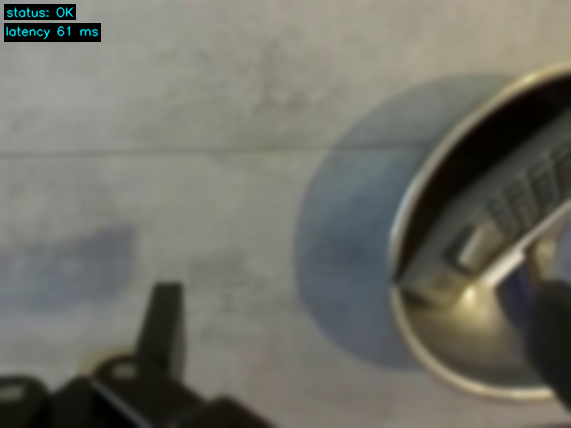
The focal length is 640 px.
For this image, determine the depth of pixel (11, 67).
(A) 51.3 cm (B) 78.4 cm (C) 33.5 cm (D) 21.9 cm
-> (C)
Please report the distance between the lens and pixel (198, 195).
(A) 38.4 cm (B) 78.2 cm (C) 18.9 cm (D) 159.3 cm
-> (A)
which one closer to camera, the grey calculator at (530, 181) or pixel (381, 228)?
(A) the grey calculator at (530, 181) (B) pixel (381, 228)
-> (A)
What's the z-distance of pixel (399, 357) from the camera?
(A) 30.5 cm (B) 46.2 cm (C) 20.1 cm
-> (B)
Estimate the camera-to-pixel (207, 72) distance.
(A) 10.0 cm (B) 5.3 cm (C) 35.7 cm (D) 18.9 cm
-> (C)
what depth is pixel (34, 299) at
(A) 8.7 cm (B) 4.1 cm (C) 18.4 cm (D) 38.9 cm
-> (D)
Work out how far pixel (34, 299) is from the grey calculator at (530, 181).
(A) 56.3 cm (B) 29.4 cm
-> (B)
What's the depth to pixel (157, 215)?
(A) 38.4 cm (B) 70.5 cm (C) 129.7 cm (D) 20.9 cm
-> (A)
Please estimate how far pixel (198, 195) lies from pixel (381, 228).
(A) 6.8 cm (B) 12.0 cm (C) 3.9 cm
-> (B)
